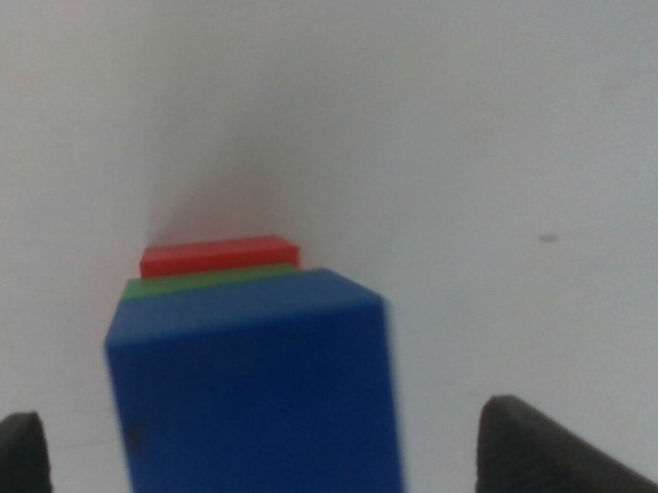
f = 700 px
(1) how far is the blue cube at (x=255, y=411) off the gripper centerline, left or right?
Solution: left 0.1 in
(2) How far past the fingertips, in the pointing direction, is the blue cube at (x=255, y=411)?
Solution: approx. 1.6 in
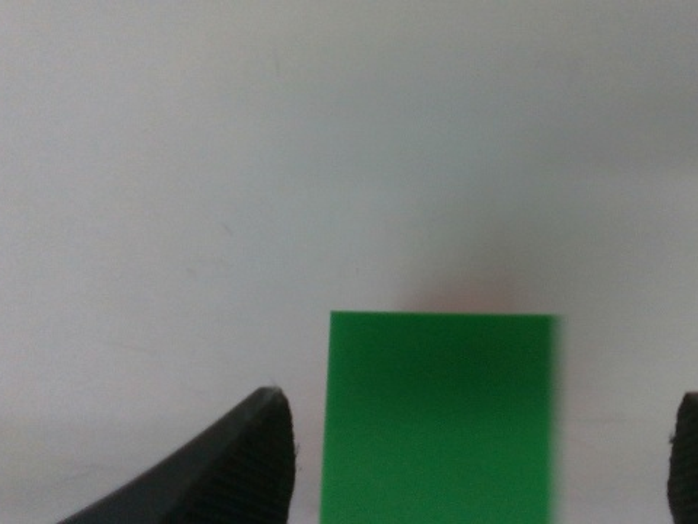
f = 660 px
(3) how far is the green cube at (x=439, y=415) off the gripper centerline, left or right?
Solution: left 0.3 in
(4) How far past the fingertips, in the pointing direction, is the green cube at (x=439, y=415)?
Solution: approx. 0.8 in
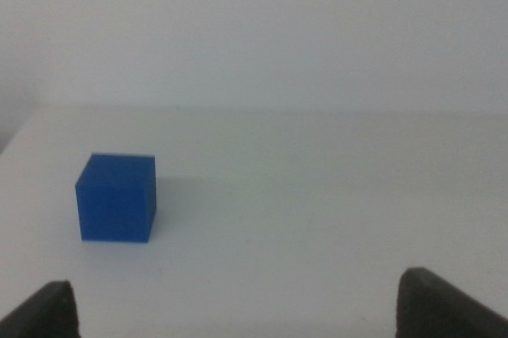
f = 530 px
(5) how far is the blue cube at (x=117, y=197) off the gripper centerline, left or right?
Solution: left 3.3 in
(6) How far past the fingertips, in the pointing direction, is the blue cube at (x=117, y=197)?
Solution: approx. 10.1 in
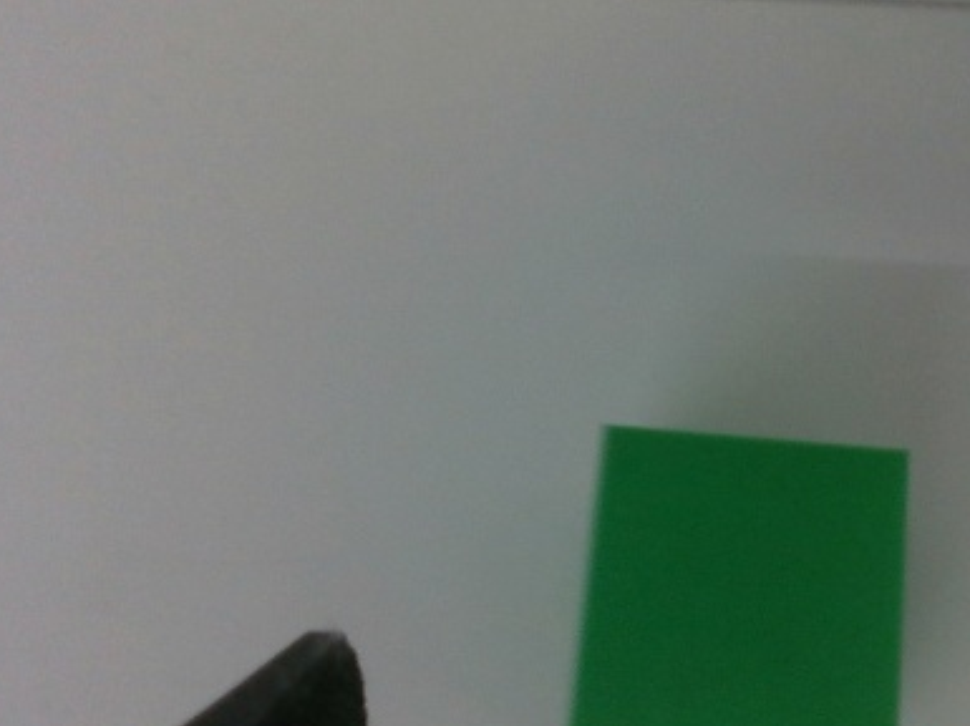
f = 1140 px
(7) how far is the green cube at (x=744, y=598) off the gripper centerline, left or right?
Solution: right 0.4 in
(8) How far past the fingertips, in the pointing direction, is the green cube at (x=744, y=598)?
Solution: approx. 2.2 in
